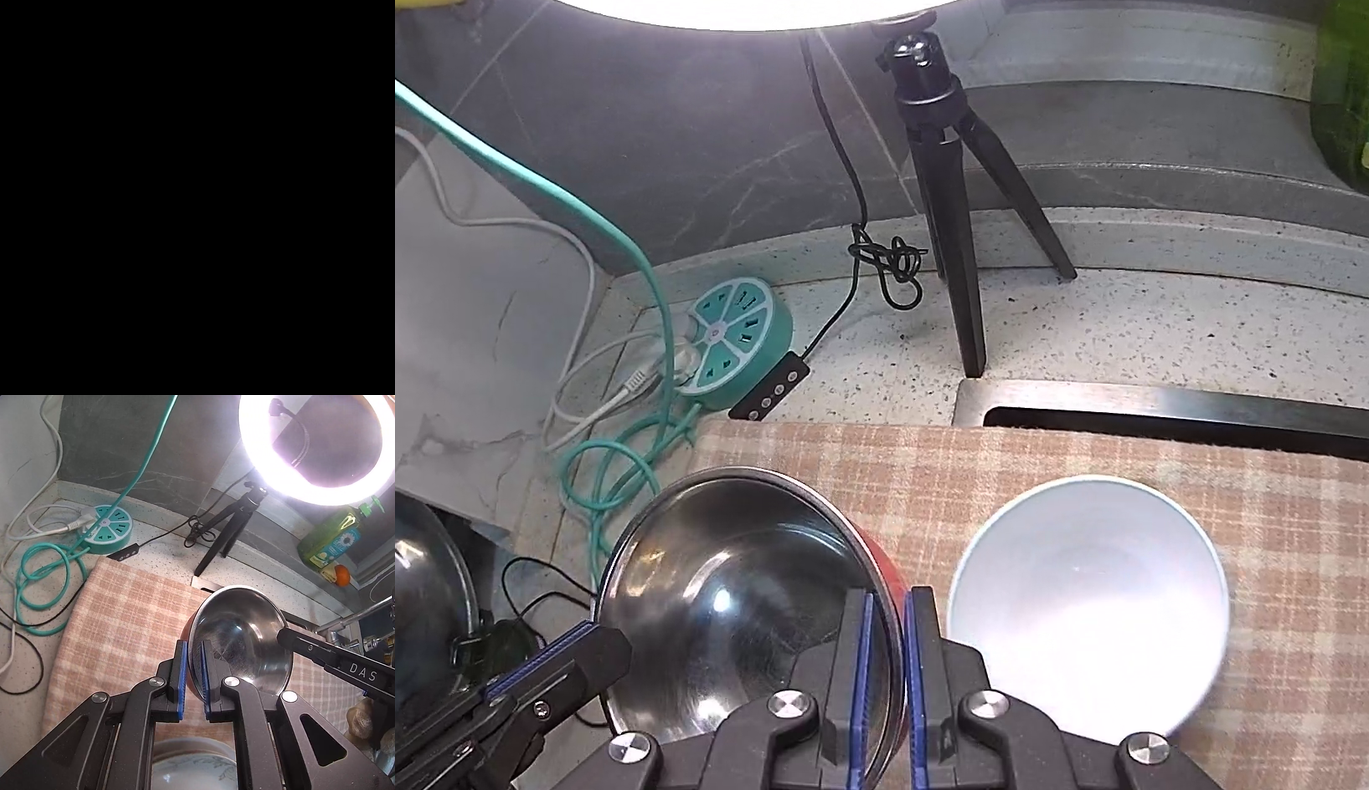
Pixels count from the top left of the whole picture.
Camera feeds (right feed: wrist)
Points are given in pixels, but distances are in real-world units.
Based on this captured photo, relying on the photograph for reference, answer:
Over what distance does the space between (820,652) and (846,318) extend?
334 millimetres

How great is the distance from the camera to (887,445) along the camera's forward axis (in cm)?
29.9

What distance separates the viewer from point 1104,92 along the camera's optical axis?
0.310 meters

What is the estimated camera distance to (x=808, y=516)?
0.502ft

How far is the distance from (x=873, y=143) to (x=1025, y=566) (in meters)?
0.269

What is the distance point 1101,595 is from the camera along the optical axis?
0.193 meters

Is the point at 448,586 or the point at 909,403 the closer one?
the point at 909,403

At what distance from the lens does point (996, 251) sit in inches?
14.12

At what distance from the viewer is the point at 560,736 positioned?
0.327 metres

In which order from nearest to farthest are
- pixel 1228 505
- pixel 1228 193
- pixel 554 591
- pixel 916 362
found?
1. pixel 1228 505
2. pixel 1228 193
3. pixel 916 362
4. pixel 554 591

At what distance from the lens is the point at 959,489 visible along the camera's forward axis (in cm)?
27.2

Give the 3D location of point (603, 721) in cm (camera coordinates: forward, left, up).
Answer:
(31.8, 23.5, -25.9)

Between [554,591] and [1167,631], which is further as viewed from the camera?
[554,591]

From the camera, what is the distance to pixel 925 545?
0.263 metres

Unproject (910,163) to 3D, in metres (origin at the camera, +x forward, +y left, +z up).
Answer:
(0.334, -0.020, 0.162)

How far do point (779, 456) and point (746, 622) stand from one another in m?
0.174

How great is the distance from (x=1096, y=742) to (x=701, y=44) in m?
0.362
